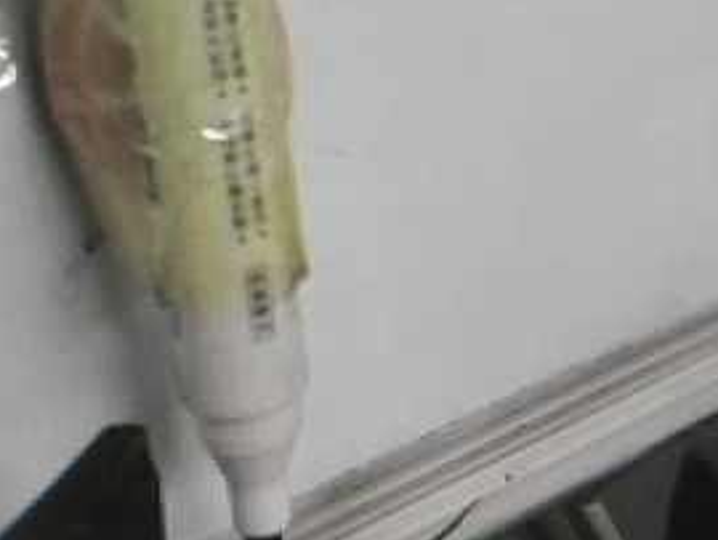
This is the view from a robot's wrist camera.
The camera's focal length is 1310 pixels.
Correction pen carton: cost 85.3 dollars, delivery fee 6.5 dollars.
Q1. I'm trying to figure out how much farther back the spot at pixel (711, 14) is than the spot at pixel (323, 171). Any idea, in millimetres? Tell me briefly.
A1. The spot at pixel (711, 14) is farther by 29 millimeters.

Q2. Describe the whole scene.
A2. A pen-like item with a yellow-green printed label and a white tapered end is seen close up against a flat, pale surface. A light-coloured ridged edge runs diagonally across the lower right, with a darker area beyond it. Dark shapes, probably parts of the gripper, show in the bottom corners.

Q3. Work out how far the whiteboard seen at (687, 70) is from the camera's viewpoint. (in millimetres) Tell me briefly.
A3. Close to 210 millimeters.

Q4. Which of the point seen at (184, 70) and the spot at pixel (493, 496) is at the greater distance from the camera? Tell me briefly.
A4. the spot at pixel (493, 496)

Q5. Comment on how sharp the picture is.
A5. The picture is soft and blurry, so the small print can't be read.

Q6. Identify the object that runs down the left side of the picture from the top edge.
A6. It is a pen-like or tube-like item with a tapering tip and a printed yellow-green wrapper.

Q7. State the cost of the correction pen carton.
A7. 85.3 dollars

